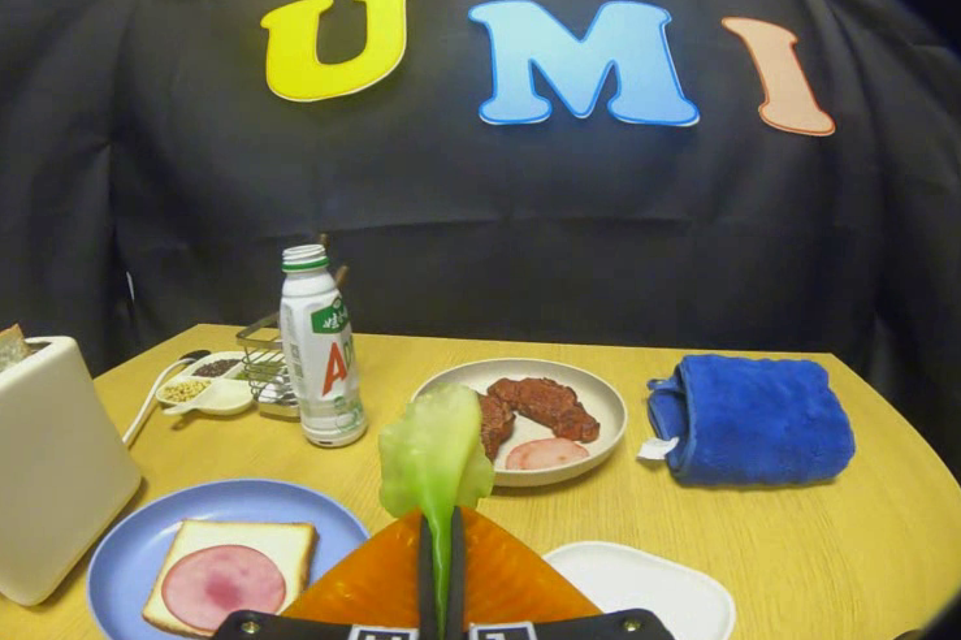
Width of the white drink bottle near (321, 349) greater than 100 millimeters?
no

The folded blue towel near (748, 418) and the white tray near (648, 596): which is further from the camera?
the folded blue towel

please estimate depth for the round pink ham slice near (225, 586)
about 190 millimeters

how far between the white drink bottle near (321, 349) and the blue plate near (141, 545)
about 246 millimeters

